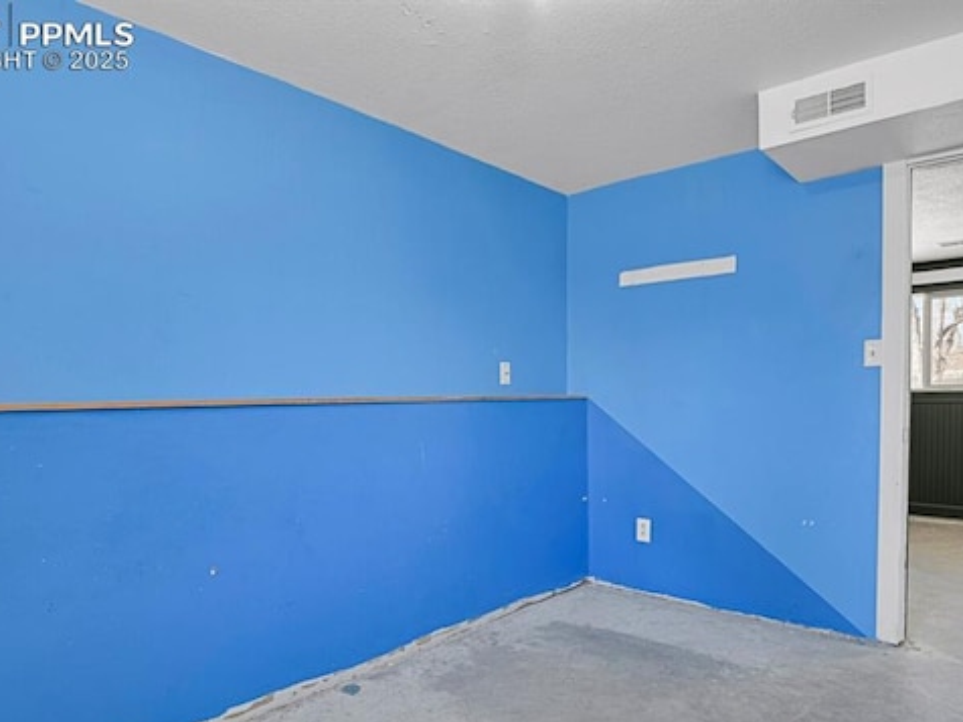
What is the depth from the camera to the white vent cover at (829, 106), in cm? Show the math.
Edge pixels: (791, 114), (867, 93)
True span across the line of sight ≈ 28.1 cm
Span in the image = sqrt((867 - 791)^2 + (114 - 93)^2) = 79 px
Focal length ≈ 660 px
Depth = focal length * true span / span in the image = 660 * 28.1 / 79 = 234.8 cm
